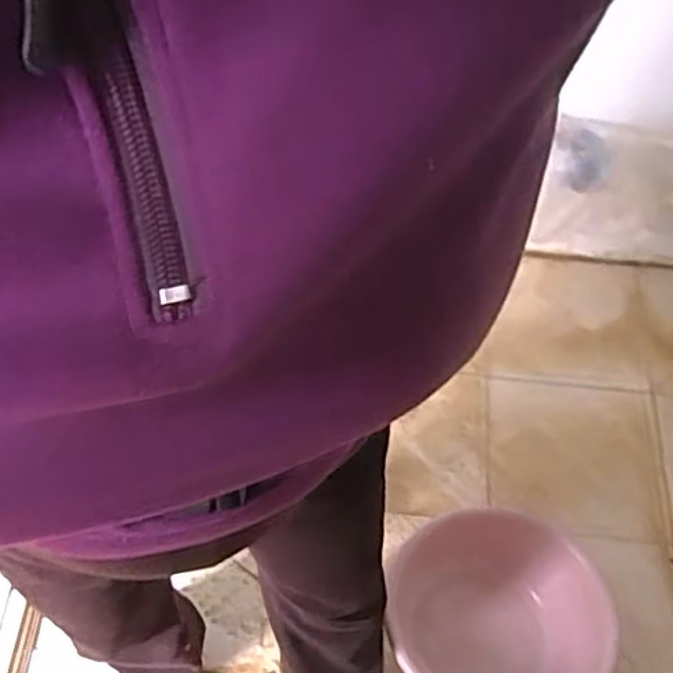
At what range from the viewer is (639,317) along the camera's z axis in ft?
5.42

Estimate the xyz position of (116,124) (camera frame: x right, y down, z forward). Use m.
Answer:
(-0.052, -0.047, 0.185)

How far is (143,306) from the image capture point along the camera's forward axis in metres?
0.19

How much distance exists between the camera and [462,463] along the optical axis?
1.39 m

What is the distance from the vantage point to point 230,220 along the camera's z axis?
6.99 inches

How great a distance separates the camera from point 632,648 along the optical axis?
48.19 inches

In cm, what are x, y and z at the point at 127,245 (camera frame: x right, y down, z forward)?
(-5.1, -2.1, 18.7)

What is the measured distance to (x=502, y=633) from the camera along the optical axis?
1202mm

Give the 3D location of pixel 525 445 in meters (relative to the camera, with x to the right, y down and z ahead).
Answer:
(0.328, 0.206, 1.432)

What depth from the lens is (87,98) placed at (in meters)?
0.18

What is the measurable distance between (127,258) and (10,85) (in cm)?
4.3

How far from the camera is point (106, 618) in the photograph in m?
0.67

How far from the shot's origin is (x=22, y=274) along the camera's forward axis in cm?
18.1
